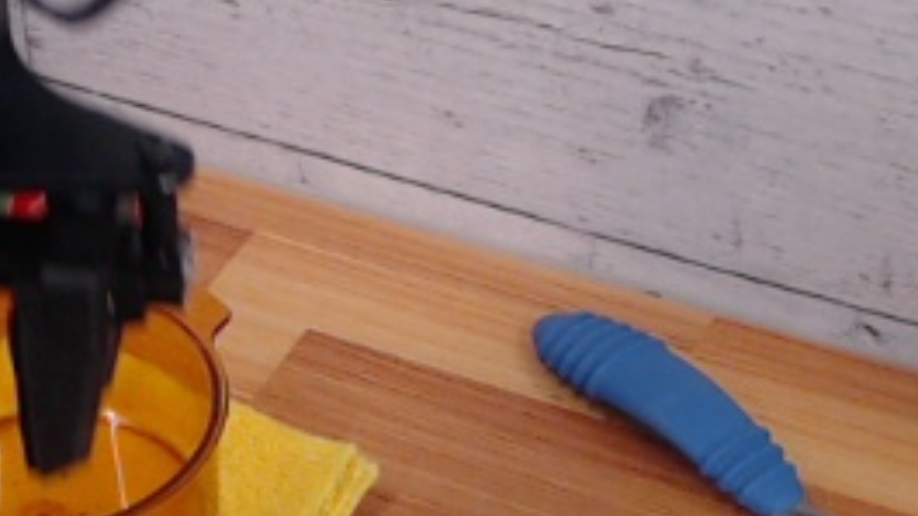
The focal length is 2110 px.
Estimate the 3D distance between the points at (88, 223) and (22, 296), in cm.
1.6
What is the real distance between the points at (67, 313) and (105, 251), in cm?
1.2
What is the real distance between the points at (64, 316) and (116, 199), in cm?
2.1
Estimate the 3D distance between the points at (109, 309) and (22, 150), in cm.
2.9
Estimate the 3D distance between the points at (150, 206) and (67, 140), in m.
0.02
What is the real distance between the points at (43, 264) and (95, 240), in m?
0.01
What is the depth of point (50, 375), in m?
0.35
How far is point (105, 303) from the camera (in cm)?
34.0
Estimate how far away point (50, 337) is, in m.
0.34
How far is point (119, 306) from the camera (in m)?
0.35
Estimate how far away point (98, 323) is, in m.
0.34
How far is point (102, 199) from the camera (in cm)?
34.2
